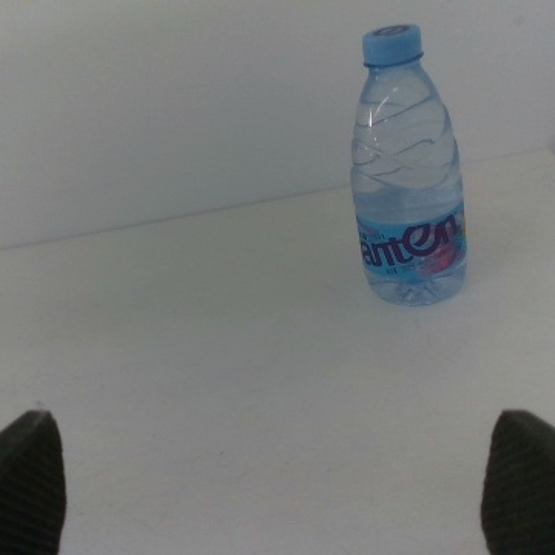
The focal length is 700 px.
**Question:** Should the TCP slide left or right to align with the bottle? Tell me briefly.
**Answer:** Right, as far as I can tell.

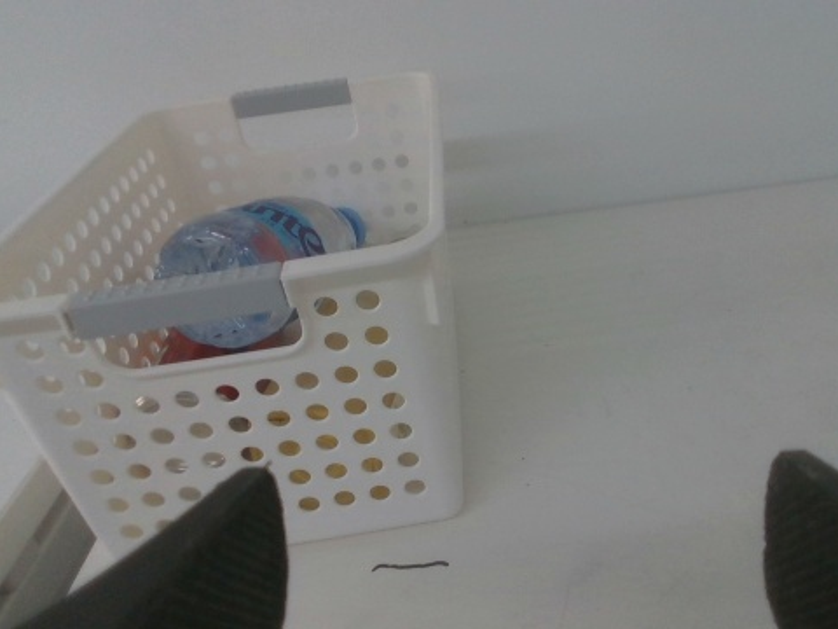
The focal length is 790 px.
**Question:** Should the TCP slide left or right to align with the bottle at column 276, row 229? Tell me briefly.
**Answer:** Left, as far as I can tell.

